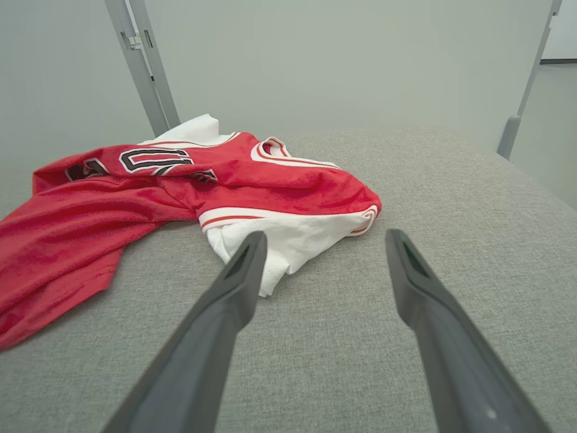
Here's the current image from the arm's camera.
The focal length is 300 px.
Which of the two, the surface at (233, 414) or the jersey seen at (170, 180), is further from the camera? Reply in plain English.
Of the surface at (233, 414) and the jersey seen at (170, 180), the one with the larger depth is the jersey seen at (170, 180).
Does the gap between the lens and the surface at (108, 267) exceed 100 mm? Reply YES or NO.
YES
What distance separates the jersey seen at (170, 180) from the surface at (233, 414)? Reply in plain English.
The surface at (233, 414) lies at a distance from the jersey seen at (170, 180) of about 200 mm.
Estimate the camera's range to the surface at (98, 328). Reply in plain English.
The surface at (98, 328) lies at roughly 209 mm from the camera.
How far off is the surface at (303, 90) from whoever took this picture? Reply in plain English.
Along the camera's viewing axis, the surface at (303, 90) is 764 mm out.
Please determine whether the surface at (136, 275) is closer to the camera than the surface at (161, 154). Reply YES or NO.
YES
